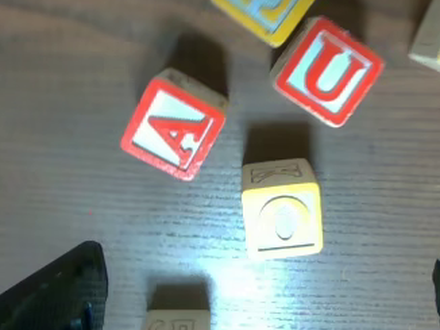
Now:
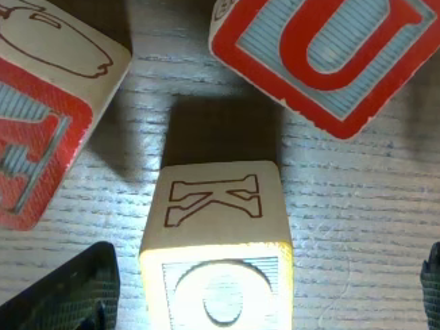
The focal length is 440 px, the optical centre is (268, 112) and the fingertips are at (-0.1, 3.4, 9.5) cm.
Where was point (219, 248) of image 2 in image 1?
[281, 189]
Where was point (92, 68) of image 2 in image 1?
[218, 102]
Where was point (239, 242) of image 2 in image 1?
[291, 186]
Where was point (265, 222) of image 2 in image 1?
[303, 178]
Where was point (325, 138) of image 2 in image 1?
[334, 143]
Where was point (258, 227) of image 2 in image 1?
[300, 180]
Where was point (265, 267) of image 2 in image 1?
[305, 200]
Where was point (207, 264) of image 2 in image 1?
[275, 199]
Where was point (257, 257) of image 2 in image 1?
[301, 194]
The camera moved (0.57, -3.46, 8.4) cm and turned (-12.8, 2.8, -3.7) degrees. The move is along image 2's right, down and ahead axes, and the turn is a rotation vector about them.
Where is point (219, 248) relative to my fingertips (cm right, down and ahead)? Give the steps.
Match in image 1: (281, 189)
Lens distortion: small
With the camera's turn undone = (281, 189) rotated by (12.8, -2.8, 3.7) degrees = (258, 90)
Disparity in y = 90 - 248 = -158 px
Pixels from centre = 90 - 112 = -22 px
Depth = (focal length * move down - pixels from centre * move ahead) / disparity = (440 * (-3.46) - (-22) * 8.4) / (-158) = (-1522.4 - (-184.8)) / (-158) = -1337.6 / (-158) = 8.5 cm
Right of the camera = (x - centre x) * depth / focal length = (219 - 268) * 8.5 / 440 = -0.9 cm
Down from the camera = (y - centre y) * depth / focal length = (248 - 112) * 8.5 / 440 = 2.6 cm
From the fingertips = (right, down, depth) - fingertips = (-0.9, 2.6, 8.5) - (-0.1, 3.4, 9.5) = (-0.8, -0.8, -1.0) cm
If I closed now, would that point be between the fingertips? maybe
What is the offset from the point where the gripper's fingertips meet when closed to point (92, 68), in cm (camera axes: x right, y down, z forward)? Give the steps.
Match in image 1: (218, 102)
Lens distortion: small
With the camera's turn undone = (218, 102) rotated by (12.8, -2.8, 3.7) degrees = (198, -3)
Disparity in x = 198 - 92 = 106 px
Pixels from centre = 198 - 268 = -70 px
Depth = (focal length * move right - pixels from centre * move ahead) / disparity = (440 * 0.57 - (-70) * 8.4) / 106 = (250.8 - (-588)) / 106 = 838.8 / 106 = 7.9 cm
Right of the camera = (x - centre x) * depth / focal length = (92 - 268) * 7.9 / 440 = -3.2 cm
Down from the camera = (y - centre y) * depth / focal length = (68 - 112) * 7.9 / 440 = -0.8 cm
From the fingertips = (right, down, depth) - fingertips = (-3.2, -0.8, 7.9) - (-0.1, 3.4, 9.5) = (-3.1, -4.2, -1.6) cm
If I closed now, would that point be between the fingertips? no
